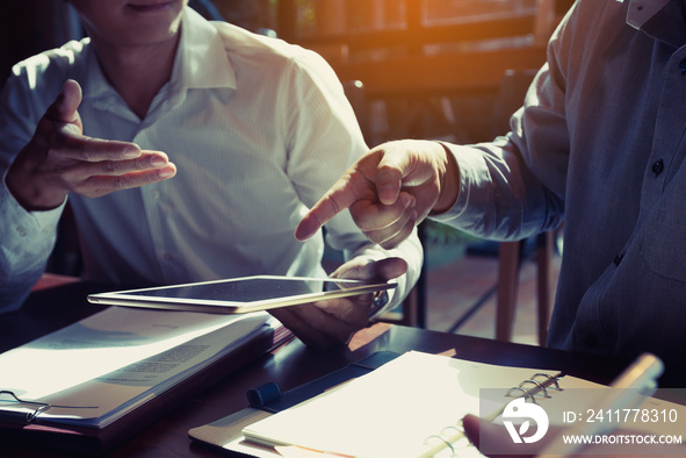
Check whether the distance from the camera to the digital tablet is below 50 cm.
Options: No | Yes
No
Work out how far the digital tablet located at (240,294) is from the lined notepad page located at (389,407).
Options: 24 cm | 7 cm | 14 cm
14 cm
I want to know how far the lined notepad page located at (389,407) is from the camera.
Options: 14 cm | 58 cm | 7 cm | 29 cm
58 cm
